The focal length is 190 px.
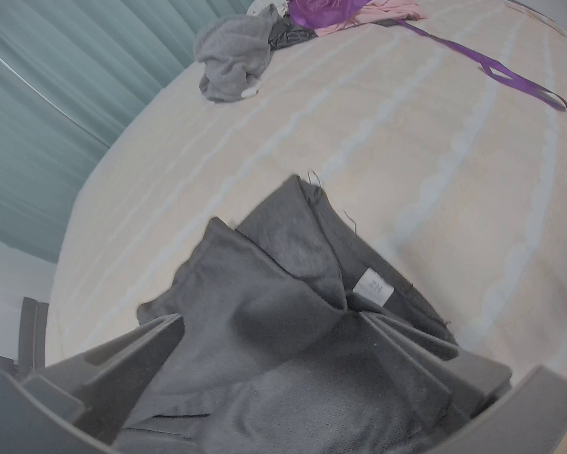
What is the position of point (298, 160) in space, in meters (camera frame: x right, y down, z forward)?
(0.015, -0.061, 0.176)

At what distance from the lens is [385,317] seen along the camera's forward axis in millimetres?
81

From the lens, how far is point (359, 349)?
93 mm

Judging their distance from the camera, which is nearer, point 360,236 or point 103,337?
point 360,236

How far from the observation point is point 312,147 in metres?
0.176

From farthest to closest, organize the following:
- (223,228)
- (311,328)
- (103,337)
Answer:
(103,337) → (223,228) → (311,328)

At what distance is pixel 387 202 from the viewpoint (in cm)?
13.0

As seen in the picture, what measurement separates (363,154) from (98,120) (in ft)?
5.445

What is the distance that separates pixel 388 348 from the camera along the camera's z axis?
6.6 cm

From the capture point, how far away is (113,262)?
255 millimetres

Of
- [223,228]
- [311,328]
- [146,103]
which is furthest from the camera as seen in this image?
[146,103]

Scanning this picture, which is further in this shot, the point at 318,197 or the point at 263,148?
the point at 263,148

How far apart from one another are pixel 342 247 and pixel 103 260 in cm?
40.9

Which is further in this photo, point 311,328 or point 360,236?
point 360,236

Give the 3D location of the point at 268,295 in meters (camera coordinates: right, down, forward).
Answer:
(-0.009, 0.045, 0.125)

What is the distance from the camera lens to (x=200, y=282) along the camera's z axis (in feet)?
0.499

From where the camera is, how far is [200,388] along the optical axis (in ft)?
0.361

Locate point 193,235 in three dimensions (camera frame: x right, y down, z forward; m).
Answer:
(-0.095, 0.010, 0.194)

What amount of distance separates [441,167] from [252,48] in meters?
0.374

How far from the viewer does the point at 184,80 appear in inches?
23.98

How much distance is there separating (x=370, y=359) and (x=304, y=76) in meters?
0.322

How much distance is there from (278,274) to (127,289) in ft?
0.765

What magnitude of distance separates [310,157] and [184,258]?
6.37 inches
